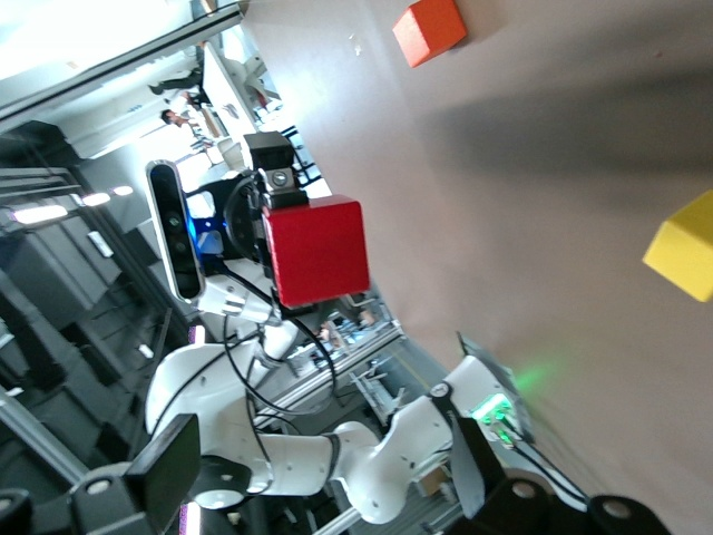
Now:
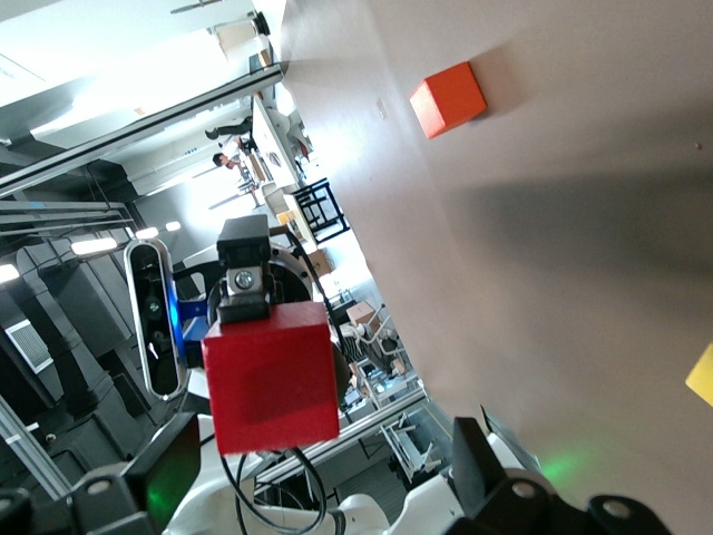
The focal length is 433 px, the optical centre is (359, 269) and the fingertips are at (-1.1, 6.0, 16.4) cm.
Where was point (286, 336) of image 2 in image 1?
[331, 211]
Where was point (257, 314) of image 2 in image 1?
[301, 200]
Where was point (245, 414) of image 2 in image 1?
[303, 272]
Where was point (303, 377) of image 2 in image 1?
[345, 242]
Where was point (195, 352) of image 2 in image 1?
[211, 262]
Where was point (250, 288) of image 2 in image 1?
[284, 184]
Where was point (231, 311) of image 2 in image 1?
[280, 197]
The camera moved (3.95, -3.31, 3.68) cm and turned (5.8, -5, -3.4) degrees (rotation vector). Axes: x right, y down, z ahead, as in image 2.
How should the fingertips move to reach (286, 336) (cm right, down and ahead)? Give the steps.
Same point in image 1: (331, 211)
Lens distortion: small
Without the rotation = (331, 211) rotated by (-5.8, 5, 3.4) degrees = (371, 255)
Shift in x = 371 − 286 = 85 px
Pixels from centre = 371 − 359 = 12 px
Depth = (focal length × move right − pixels from centre × move ahead) ÷ shift = (433 × 3.95 − 12 × 3.68) ÷ 85 = (1710.35 − 44.16) ÷ 85 = 1666.19 ÷ 85 = 19.6 cm
Right of the camera = (x − centre x) × depth ÷ focal length = (286 − 359) × 19.6 ÷ 433 = -3.3 cm
Down from the camera = (y − centre y) × depth ÷ focal length = (336 − 269) × 19.6 ÷ 433 = 3.0 cm
Offset = (right, down, depth) − fingertips = (-3.3, 3.0, 19.6) − (-1.1, 6.0, 16.4) = (-2.2, -3.0, 3.2) cm
Between the fingers? no
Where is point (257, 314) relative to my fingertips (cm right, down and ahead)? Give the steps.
Same point in image 1: (301, 200)
Lens distortion: small
Without the rotation = (301, 200) rotated by (-5.8, 5, 3.4) degrees = (342, 243)
Shift in x = 342 − 257 = 85 px
Pixels from centre = 342 − 359 = -17 px
Depth = (focal length × move right − pixels from centre × move ahead) ÷ shift = (433 × 3.95 − (-17) × 3.68) ÷ 85 = (1710.35 − (-62.56)) ÷ 85 = 1772.91 ÷ 85 = 20.9 cm
Right of the camera = (x − centre x) × depth ÷ focal length = (257 − 359) × 20.9 ÷ 433 = -4.9 cm
Down from the camera = (y − centre y) × depth ÷ focal length = (314 − 269) × 20.9 ÷ 433 = 2.2 cm
Offset = (right, down, depth) − fingertips = (-4.9, 2.2, 20.9) − (-1.1, 6.0, 16.4) = (-3.8, -3.8, 4.5) cm
Between the fingers? no
